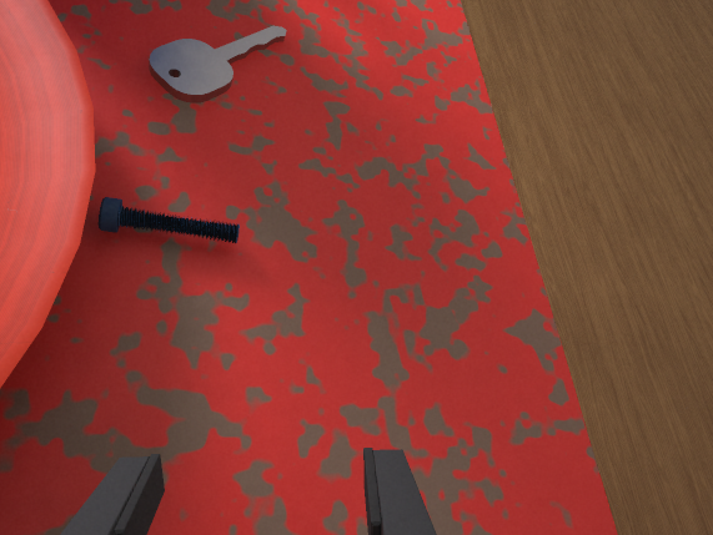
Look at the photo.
Q1. Let me know the depth of the key located at (205, 64). (Unit: inches) A rough figure will do.
A1. 8

Q2. Let me know the depth of the bolt located at (130, 218). (Unit: inches) A rough figure will do.
A2. 6

Q3. Let me know the depth of the point at (599, 81). (Unit: inches) A rough figure will do.
A3. 74

Q4. Let me know the depth of the point at (423, 438). (Unit: inches) A rough figure will do.
A4. 6

Q5. Let me know the depth of the point at (503, 385). (Unit: inches) A rough figure will do.
A5. 7

Q6. Let me know the depth of the point at (264, 170). (Unit: inches) A rough figure will do.
A6. 7

